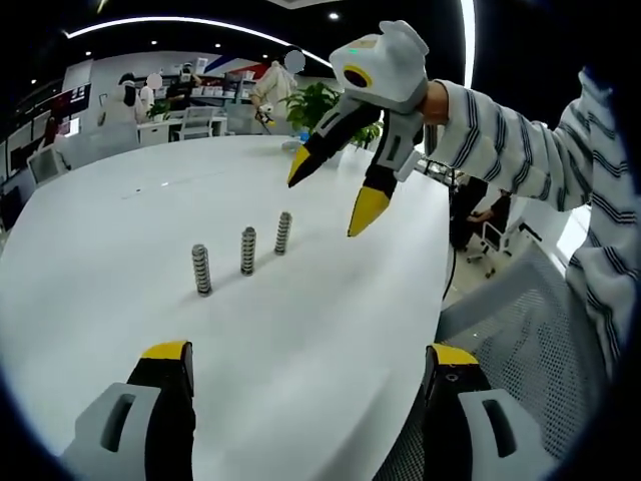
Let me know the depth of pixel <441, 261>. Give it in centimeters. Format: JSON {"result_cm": 38.2}
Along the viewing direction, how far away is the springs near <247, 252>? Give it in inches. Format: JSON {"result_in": 8.7}
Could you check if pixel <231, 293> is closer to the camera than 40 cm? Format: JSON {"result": true}
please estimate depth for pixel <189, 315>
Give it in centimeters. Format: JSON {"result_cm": 17.4}
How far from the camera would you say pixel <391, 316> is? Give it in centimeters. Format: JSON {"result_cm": 23.6}
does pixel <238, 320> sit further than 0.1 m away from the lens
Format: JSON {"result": true}
